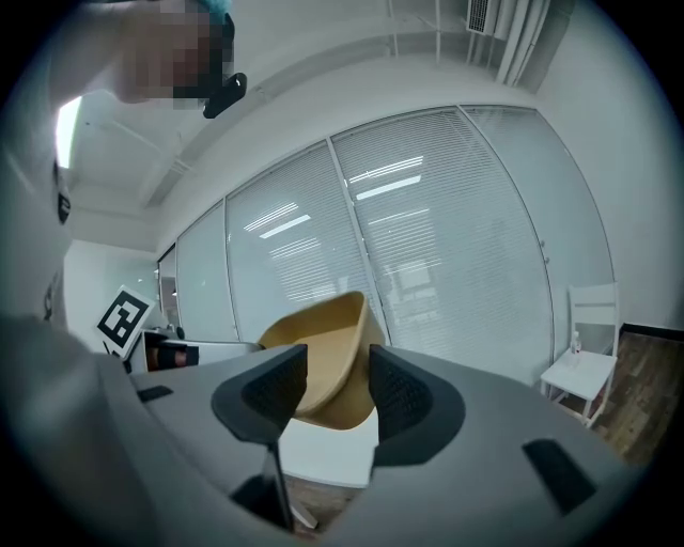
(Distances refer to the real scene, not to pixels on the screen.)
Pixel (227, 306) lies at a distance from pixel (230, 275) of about 25.8 centimetres.
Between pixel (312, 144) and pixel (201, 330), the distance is 196.4 centimetres.
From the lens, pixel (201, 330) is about 124.8 centimetres away.
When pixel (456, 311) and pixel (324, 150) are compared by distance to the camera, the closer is pixel (456, 311).
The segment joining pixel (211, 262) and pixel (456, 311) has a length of 191.0 centimetres.
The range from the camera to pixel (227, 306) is 114.9 centimetres.
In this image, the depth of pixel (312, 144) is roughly 104.0 centimetres.
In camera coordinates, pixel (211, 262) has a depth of 124.5 centimetres.
